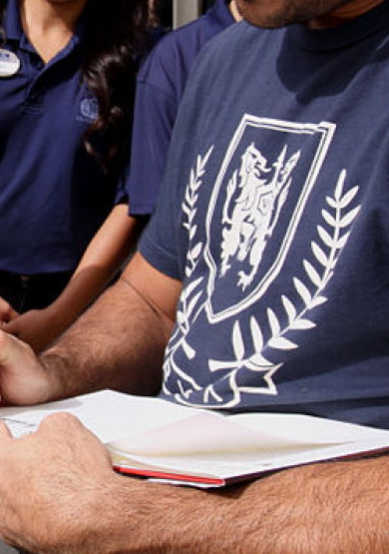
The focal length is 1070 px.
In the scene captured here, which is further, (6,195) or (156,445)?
(6,195)

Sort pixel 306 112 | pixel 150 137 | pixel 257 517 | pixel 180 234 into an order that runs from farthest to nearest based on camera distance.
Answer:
pixel 150 137 → pixel 180 234 → pixel 306 112 → pixel 257 517

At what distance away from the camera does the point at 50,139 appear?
3113 millimetres

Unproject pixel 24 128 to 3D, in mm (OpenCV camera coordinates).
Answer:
(-493, -433, 3127)

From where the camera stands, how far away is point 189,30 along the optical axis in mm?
2975

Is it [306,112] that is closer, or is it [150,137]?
[306,112]

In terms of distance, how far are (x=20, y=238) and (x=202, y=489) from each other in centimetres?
211

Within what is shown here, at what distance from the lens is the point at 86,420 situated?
4.49 feet

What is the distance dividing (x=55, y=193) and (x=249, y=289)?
1.87m

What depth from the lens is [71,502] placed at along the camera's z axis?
112 cm

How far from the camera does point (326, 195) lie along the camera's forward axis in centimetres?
123

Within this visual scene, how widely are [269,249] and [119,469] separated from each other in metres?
0.33

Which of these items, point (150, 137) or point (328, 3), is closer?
point (328, 3)

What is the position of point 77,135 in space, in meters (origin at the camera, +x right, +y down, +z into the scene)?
(-0.34, -0.41, 3.11)

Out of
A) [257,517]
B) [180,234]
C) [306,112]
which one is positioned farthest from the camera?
[180,234]

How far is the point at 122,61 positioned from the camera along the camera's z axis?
316 cm

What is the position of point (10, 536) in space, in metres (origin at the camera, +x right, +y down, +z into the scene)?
(-0.20, 0.28, 1.19)

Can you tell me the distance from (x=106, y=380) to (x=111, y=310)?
14 cm

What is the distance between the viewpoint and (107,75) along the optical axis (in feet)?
10.3

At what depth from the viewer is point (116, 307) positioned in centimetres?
175

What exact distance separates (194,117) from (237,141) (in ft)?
0.62

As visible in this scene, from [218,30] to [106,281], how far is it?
2.65 ft

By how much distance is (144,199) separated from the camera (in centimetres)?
293
